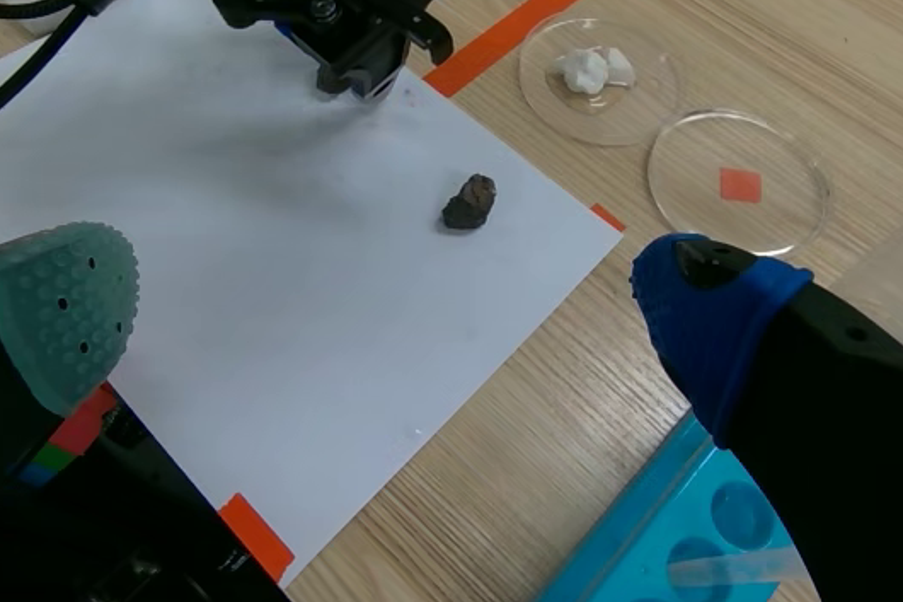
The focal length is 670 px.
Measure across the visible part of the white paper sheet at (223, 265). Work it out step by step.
Physical span ≈ 20.8 cm
Opposite edges: (113, 376), (413, 75)
Apparent span = √((413 − 113)² + (376 − 75)²) = 425 px
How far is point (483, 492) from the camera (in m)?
0.26
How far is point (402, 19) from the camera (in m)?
0.26
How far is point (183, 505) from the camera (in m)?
0.26
